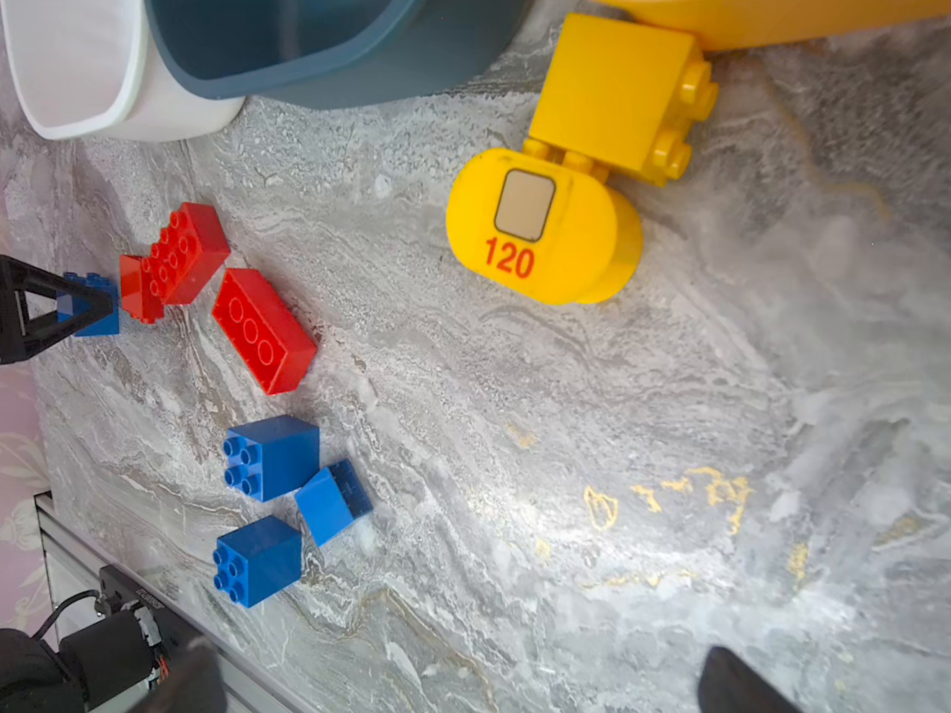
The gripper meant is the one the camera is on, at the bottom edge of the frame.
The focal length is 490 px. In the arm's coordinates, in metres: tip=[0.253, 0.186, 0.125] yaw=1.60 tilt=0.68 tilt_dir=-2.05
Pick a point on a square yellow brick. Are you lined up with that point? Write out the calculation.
Square yellow brick: at (613, 91)
Spot straight below the gripper: (622, 497)
Gap right in the image ≈ 0.002 m
Gap up in the image ≈ 0.124 m
Image right, in the arm's axes = (cos(yaw), sin(yaw)) = (cos(1.60), sin(1.60)) = (-0.029, 1.000)
Image up, in the arm's axes = (-sin(yaw), cos(yaw)) = (-1.000, -0.029)
Move = gap right × image right + gap up × image up = 0.002 × (-0.029, 1.000) + 0.124 × (-1.000, -0.029) = (-0.124, -0.002) m
Goal = tip + move = (0.253, 0.186) + (-0.124, -0.002) = (0.129, 0.184) m
Length of the move = √((-0.124)² + (-0.002)²) = 0.124 m
Lined up (within 0.02 m)? 0.124 ≥ 0.02, so no
